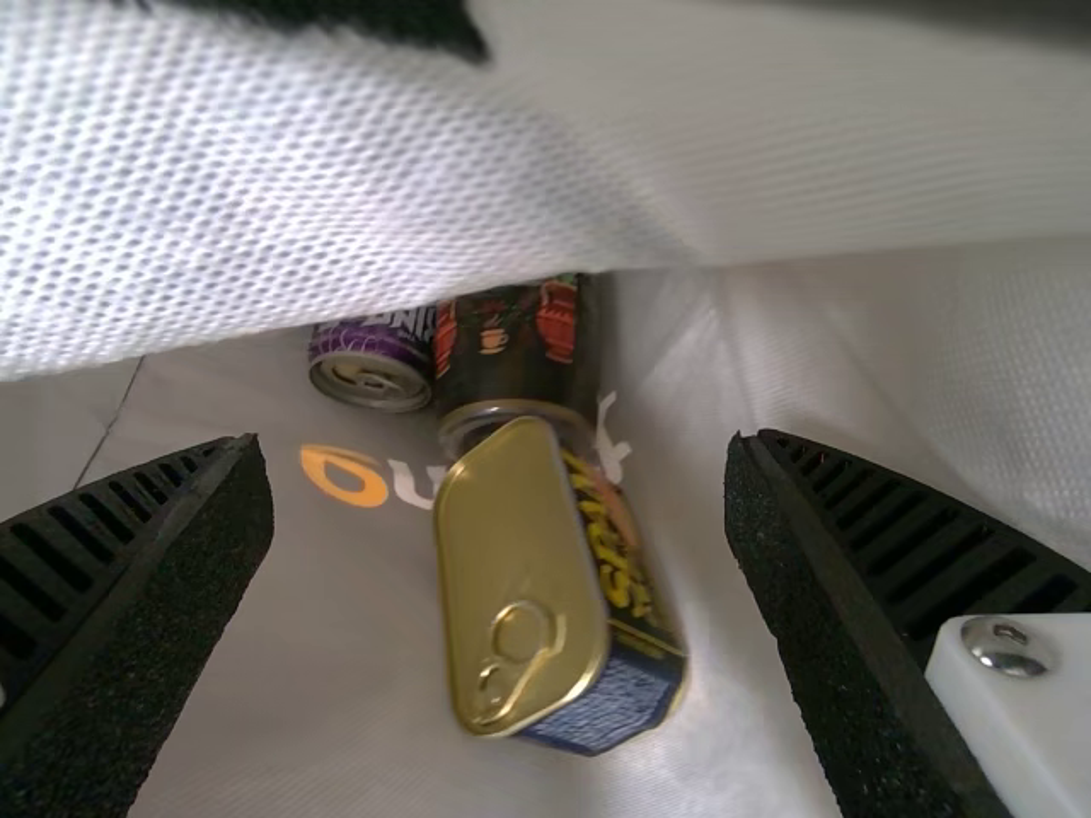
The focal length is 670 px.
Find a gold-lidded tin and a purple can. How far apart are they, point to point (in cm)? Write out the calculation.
Gold-lidded tin: at (566, 656), depth ≈ 19.8 cm
Purple can: at (372, 358), depth ≈ 28.9 cm
Offset across the image ≈ 12.5 cm
Depth offset = 28.9 - 19.8 = 9.1 cm
Total distance = √(offset across the image² + depth offset²) = √(12.5² + 9.1²) = 15.5 cm
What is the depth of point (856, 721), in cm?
6.9
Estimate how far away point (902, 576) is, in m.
0.076
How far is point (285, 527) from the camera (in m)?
0.283
